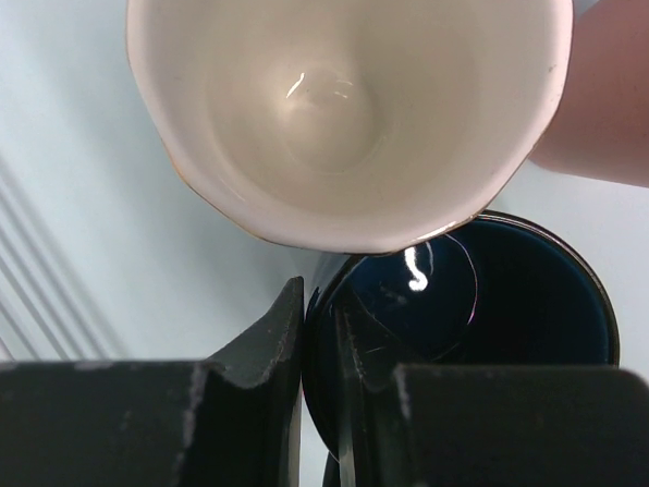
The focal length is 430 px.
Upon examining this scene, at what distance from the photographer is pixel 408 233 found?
8.5 centimetres

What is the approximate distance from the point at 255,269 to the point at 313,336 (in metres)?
0.082

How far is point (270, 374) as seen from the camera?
7.1 centimetres

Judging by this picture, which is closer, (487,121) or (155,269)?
(487,121)

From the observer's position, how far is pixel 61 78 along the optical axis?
0.179m

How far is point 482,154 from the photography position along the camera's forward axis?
88 mm

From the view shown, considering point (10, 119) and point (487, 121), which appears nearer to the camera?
point (487, 121)

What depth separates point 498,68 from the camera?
8.4cm

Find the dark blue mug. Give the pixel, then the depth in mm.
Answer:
(515,303), 157 mm

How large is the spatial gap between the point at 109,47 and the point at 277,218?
0.146 meters

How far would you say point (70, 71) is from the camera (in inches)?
7.05

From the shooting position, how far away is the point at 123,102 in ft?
0.596

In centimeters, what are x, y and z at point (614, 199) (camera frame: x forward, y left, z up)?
(19.4, -13.3, 2.0)

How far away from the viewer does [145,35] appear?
7.6 cm

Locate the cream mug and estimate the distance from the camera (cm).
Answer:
(340, 98), 18.2 cm

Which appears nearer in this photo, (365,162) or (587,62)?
(587,62)

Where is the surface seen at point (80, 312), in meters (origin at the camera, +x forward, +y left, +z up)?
(0.196, 0.113, -0.032)

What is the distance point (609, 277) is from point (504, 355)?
7.9cm

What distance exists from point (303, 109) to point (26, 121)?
0.394 ft
